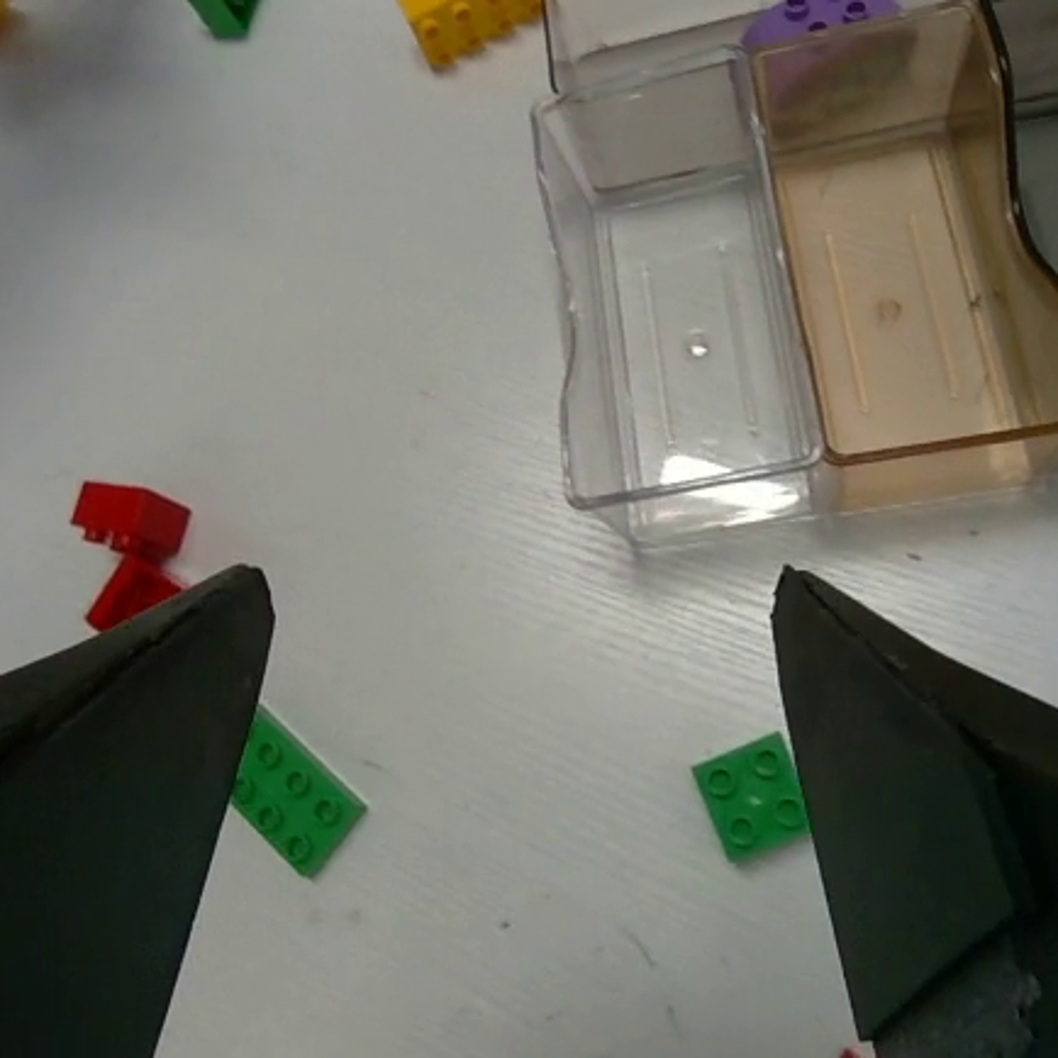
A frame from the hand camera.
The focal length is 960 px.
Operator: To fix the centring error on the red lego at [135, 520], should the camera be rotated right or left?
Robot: Left.
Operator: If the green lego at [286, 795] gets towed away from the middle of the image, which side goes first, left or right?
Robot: Left.
